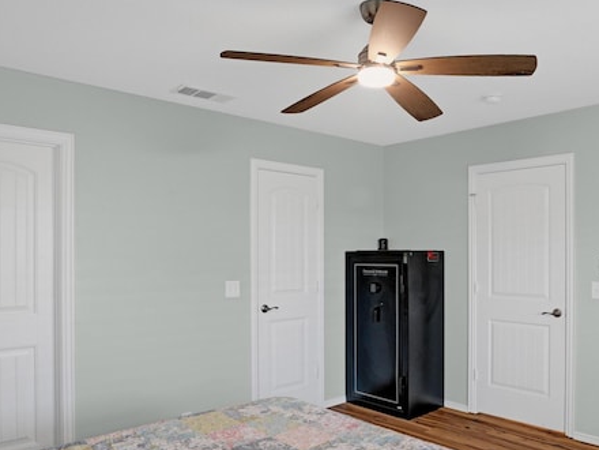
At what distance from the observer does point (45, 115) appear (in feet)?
10.4

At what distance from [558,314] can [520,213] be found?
83 centimetres

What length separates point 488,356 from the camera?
13.3ft

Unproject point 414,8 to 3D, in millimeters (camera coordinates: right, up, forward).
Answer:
(375, 694, 1666)

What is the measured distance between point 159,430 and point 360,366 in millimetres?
2567

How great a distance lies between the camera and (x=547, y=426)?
3629 mm

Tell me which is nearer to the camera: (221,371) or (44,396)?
(44,396)

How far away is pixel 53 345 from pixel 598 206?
3678mm

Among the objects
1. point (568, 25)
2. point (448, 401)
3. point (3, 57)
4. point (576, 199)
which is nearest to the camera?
point (568, 25)

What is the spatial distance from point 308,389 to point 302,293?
2.70ft

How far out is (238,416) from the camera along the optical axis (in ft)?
7.72

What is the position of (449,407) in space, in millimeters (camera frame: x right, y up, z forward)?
(1323, -1598, 4274)

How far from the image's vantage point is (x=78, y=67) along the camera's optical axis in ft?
9.96

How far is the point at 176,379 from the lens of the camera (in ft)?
11.6

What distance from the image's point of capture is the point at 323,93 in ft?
7.70

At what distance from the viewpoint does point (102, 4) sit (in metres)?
2.30

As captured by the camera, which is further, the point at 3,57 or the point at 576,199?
the point at 576,199

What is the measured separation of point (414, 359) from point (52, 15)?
3353 mm

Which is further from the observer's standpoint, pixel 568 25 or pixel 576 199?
pixel 576 199

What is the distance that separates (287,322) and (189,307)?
2.97ft

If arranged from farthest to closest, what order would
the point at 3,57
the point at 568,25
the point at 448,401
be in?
1. the point at 448,401
2. the point at 3,57
3. the point at 568,25

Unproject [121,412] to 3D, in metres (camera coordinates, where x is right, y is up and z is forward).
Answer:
(-1.13, -1.21, 3.29)

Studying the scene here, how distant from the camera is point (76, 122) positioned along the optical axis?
326 centimetres
